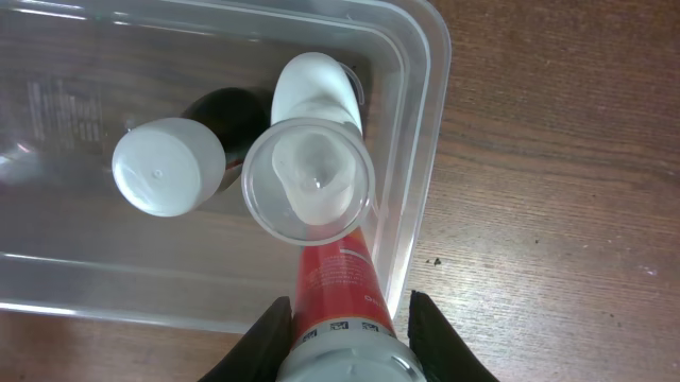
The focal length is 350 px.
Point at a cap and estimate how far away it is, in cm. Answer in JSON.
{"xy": [168, 163], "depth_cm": 10.3}
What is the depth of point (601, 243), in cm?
24.0
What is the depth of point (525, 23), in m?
0.20
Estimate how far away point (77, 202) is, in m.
0.23
